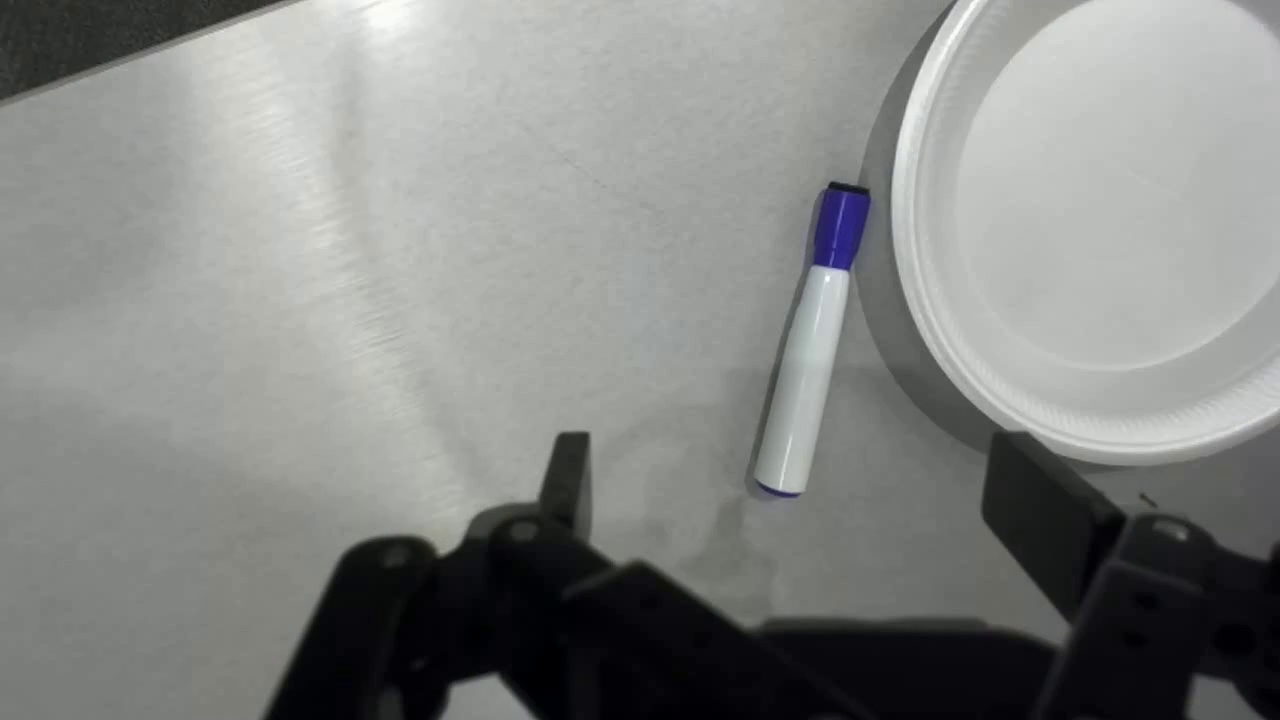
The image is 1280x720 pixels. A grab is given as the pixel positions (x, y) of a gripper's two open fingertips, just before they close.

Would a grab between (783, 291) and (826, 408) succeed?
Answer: No

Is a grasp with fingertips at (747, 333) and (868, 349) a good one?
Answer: Yes

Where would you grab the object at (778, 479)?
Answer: [[760, 332], [857, 351]]

